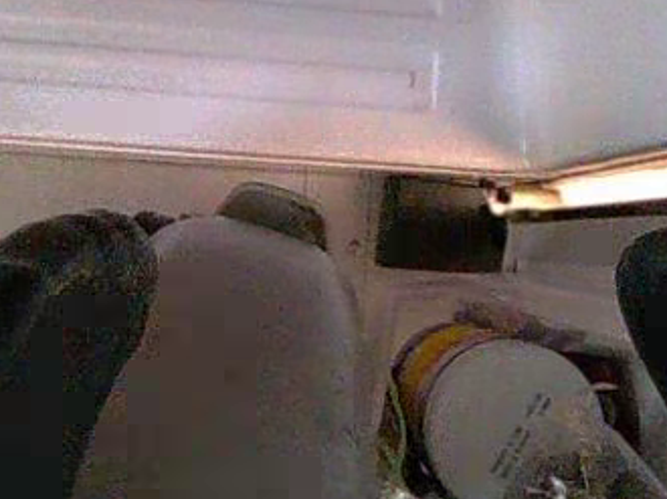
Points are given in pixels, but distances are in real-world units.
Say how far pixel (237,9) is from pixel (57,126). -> 12 cm
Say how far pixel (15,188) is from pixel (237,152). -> 18 cm
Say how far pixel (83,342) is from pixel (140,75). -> 37 cm
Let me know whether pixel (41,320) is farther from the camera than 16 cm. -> no
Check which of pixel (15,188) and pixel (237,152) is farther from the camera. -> pixel (15,188)
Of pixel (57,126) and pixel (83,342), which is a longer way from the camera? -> pixel (57,126)
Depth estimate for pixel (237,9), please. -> 43 cm
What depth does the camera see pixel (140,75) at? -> 44 cm
